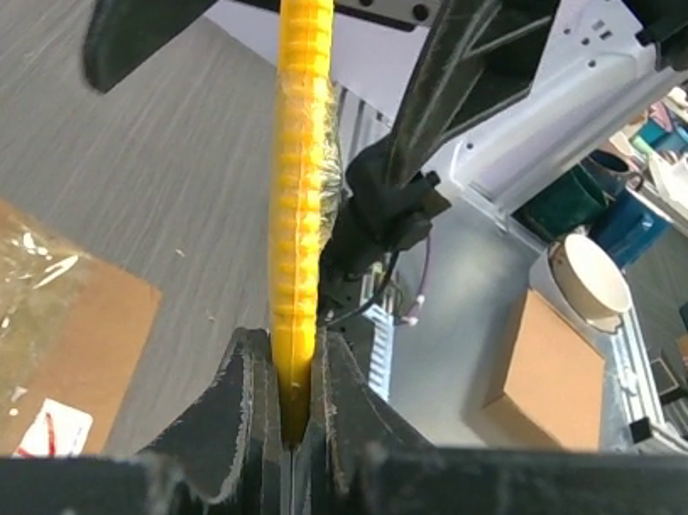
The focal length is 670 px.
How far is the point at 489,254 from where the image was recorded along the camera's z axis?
88.3cm

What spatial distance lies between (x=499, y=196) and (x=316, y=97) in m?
0.857

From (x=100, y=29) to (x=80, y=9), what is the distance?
544mm

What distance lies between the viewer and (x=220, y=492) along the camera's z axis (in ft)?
0.139

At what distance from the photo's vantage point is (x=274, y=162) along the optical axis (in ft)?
0.392

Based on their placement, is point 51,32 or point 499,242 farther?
point 499,242

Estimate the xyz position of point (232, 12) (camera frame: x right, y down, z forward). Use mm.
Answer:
(-134, -293, 785)

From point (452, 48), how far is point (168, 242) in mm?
424

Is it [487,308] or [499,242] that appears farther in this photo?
[499,242]

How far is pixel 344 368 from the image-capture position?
0.110 meters

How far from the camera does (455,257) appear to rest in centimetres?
82.4

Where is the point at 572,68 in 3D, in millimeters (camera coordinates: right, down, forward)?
(177, -147, 524)

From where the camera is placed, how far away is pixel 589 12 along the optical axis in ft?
1.718

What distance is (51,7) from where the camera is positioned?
622 mm

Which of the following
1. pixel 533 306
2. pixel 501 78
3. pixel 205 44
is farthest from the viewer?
pixel 533 306

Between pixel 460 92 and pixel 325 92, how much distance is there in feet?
0.262

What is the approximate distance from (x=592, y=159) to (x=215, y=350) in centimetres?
66.6

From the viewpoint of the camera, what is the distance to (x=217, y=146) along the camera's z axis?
25.97 inches

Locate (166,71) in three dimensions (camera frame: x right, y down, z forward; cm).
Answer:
(-18.4, -19.2, 67.6)

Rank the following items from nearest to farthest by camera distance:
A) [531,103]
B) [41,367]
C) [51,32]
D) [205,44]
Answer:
[41,367] < [531,103] < [51,32] < [205,44]

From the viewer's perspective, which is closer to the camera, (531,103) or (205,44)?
(531,103)

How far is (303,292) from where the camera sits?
12.0 cm

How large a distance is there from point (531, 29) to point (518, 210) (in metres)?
0.813
